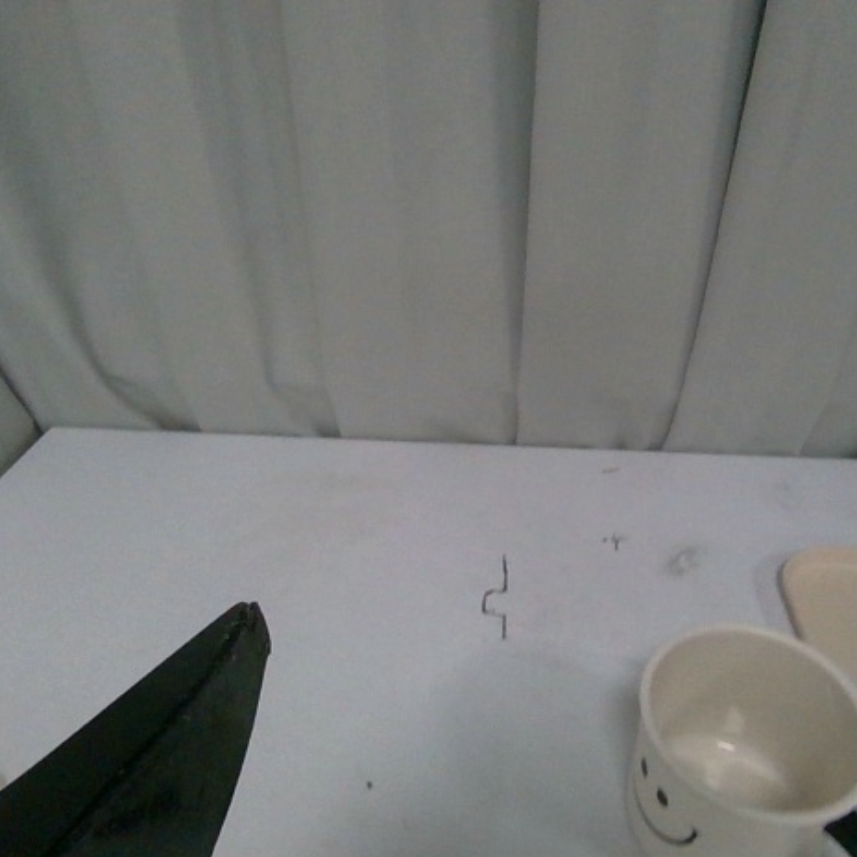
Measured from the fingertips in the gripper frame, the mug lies 13.0 centimeters to the right, 24.2 centimeters down and 17.3 centimeters forward.
